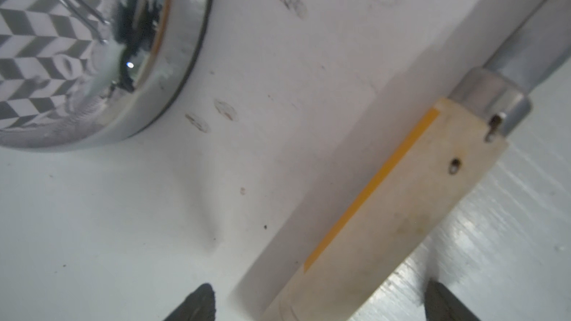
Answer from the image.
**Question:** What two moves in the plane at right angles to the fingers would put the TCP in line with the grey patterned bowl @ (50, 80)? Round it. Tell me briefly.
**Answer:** Go 10 centimetres left and 7 centimetres up.

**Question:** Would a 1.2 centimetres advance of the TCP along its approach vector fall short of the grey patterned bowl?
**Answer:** yep

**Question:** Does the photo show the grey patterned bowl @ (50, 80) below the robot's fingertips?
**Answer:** Nope.

